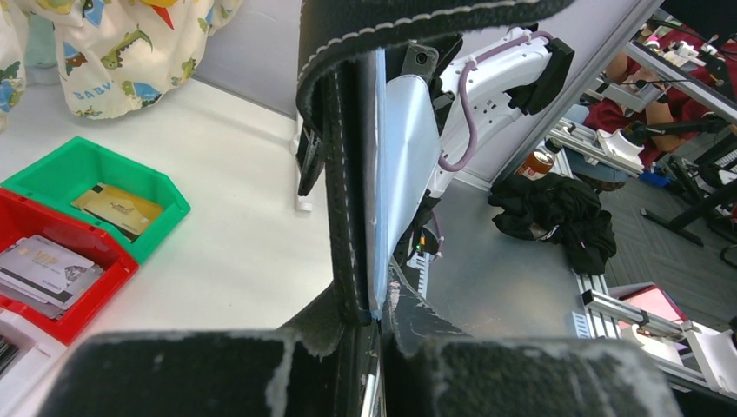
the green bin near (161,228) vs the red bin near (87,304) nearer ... red bin
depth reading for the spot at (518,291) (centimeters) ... 77.2
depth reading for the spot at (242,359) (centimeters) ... 3.2
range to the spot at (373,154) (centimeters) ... 7.7
